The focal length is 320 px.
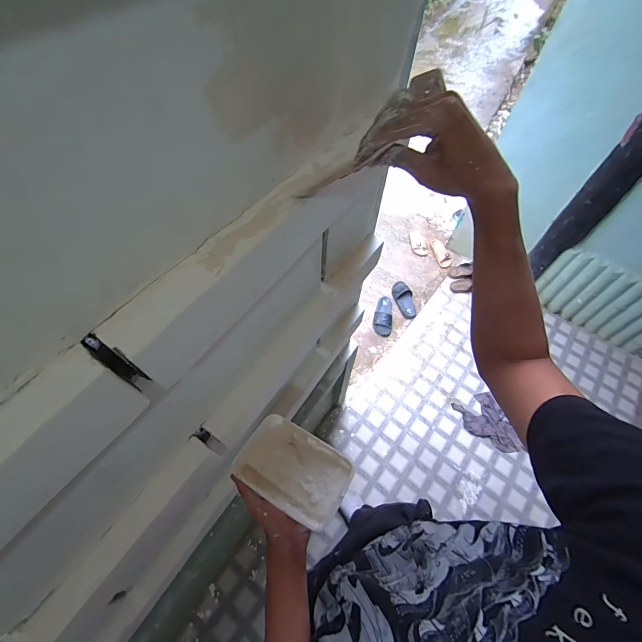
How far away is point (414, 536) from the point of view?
1.393ft

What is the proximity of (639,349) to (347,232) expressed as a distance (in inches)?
79.67

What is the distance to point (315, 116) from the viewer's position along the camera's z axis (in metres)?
0.340

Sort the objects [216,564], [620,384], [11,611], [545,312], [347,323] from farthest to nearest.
[545,312], [620,384], [216,564], [347,323], [11,611]

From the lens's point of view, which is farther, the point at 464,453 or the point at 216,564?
the point at 464,453

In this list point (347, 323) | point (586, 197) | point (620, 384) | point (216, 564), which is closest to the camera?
point (347, 323)

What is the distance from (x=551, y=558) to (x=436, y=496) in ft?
4.356

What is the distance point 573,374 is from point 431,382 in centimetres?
79.8

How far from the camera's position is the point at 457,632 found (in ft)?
0.779

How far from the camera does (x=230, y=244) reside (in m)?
0.303

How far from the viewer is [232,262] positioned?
0.300m

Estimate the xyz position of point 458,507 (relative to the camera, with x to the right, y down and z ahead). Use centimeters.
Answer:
(58.9, 79.6, 135.7)

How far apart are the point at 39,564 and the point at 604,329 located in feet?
7.931

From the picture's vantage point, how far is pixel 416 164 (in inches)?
11.79

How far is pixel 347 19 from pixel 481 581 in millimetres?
523

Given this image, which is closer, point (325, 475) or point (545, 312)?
point (325, 475)

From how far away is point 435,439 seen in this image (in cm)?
153.0

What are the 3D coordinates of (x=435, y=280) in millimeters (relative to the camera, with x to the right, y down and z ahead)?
(736, -259, 2052)

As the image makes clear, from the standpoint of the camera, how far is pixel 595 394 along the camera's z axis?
167.0cm

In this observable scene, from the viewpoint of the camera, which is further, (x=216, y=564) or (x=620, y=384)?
(x=620, y=384)

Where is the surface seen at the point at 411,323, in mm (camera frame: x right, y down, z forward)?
(546, 18, 1915)

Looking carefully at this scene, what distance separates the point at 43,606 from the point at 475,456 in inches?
61.21

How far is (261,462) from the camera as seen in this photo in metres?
0.515
